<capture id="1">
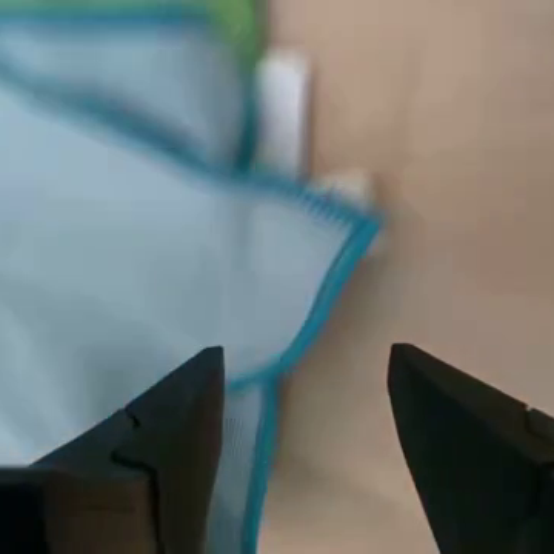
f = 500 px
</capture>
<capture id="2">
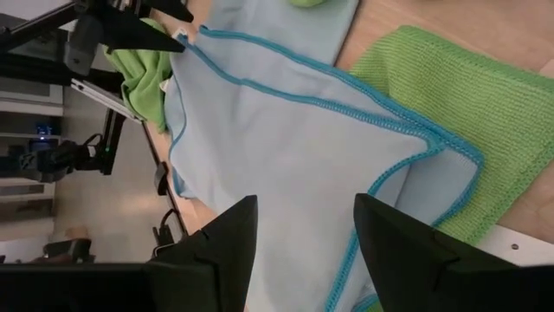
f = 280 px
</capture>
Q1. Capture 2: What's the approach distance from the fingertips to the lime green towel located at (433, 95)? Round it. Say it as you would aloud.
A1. six centimetres

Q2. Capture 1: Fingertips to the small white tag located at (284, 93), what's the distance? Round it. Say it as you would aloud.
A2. eight centimetres

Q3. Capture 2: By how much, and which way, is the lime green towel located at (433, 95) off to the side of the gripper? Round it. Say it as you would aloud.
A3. right by eight centimetres

